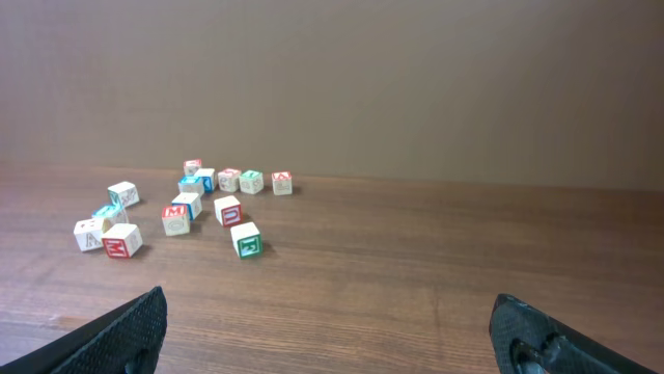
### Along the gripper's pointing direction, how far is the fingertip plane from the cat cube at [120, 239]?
26.8 centimeters.

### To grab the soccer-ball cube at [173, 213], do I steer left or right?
Left.

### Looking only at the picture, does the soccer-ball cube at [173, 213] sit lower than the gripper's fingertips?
No.

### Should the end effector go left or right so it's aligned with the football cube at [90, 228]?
Left.

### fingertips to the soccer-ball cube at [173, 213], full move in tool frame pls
Left: 21.4 centimeters, down: 15.3 centimeters, forward: 32.8 centimeters.

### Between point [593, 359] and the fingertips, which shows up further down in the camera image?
Point [593, 359].

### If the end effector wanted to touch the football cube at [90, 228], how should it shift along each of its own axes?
Left: 30.2 centimeters, down: 15.1 centimeters, forward: 28.6 centimeters.

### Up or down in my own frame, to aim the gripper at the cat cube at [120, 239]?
Down.

